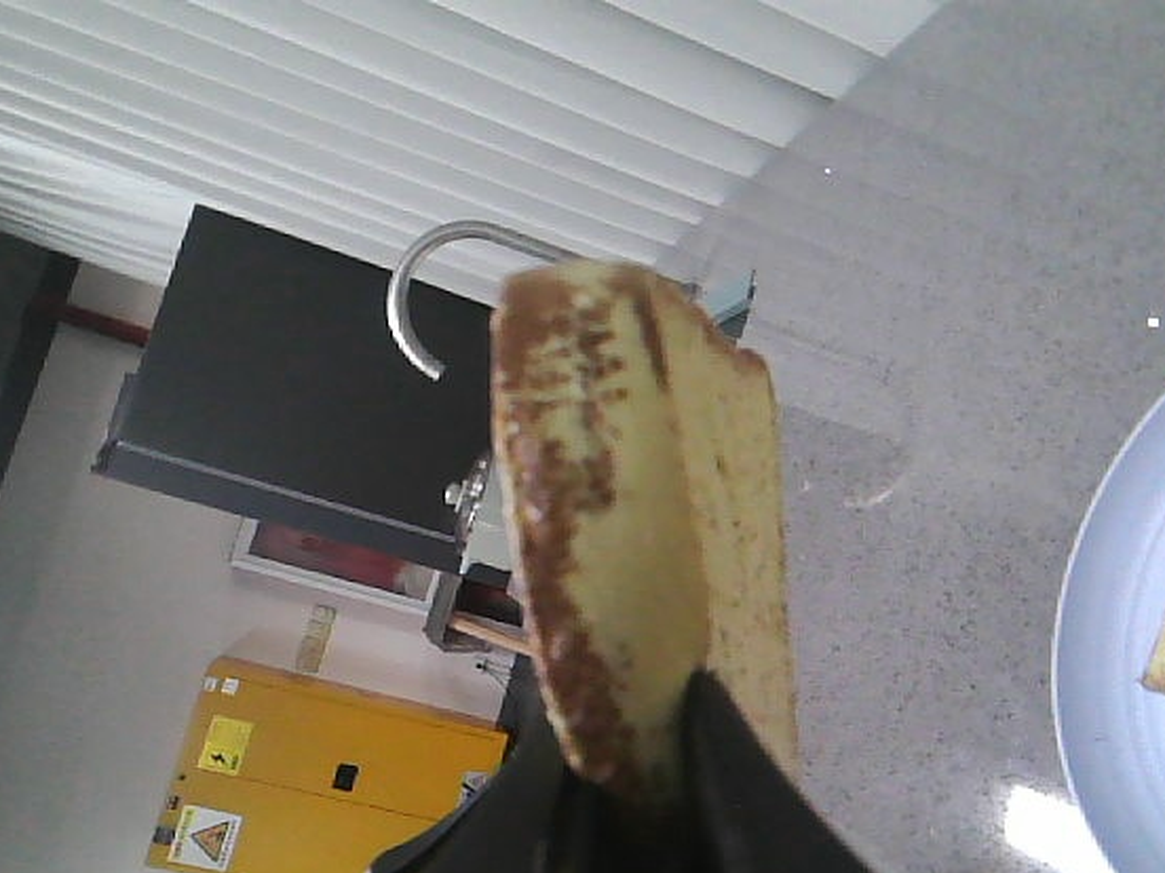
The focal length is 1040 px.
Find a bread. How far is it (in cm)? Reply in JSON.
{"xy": [634, 422], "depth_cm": 10.3}
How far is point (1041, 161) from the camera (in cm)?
61.0
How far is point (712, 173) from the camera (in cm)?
125.9
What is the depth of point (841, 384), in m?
0.79
